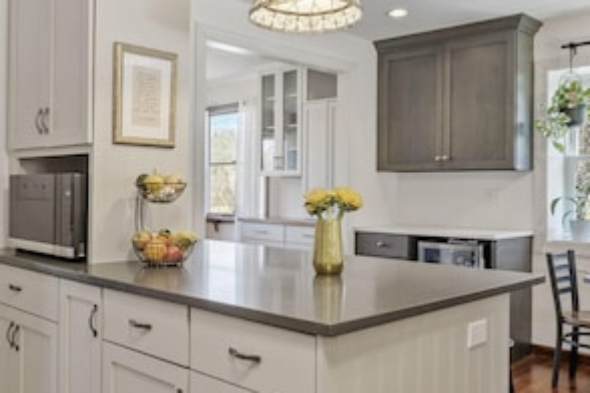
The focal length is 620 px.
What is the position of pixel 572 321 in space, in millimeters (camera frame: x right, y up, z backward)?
(1700, -780, -3909)

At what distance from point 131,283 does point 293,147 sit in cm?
392

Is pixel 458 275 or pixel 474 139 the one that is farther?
pixel 474 139

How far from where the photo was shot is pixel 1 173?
9.58 ft

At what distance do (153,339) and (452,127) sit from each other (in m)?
3.59

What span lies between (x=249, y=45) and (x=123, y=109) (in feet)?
5.75

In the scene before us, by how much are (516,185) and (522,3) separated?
1.33 meters

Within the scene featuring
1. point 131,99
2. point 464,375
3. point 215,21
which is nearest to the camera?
point 464,375

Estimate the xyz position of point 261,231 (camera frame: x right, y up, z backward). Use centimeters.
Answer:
(-33, -34, -577)

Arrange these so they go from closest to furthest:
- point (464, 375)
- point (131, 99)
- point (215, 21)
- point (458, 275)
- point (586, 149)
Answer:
1. point (464, 375)
2. point (458, 275)
3. point (131, 99)
4. point (215, 21)
5. point (586, 149)

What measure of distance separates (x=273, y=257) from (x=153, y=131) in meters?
0.77

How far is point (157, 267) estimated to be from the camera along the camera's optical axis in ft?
7.62

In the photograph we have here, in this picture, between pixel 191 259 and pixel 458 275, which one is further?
pixel 191 259

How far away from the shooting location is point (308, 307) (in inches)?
60.2

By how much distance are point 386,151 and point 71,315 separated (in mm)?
3538

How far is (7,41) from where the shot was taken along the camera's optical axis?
2.94 m

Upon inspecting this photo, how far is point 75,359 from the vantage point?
2150mm

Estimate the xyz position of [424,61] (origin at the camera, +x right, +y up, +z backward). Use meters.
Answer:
(1.01, 1.06, -5.01)

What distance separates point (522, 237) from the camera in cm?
467

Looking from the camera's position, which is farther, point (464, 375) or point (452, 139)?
point (452, 139)

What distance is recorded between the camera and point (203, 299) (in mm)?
1635

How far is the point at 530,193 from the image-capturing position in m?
4.76

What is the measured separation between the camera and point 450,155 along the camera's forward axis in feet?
16.0
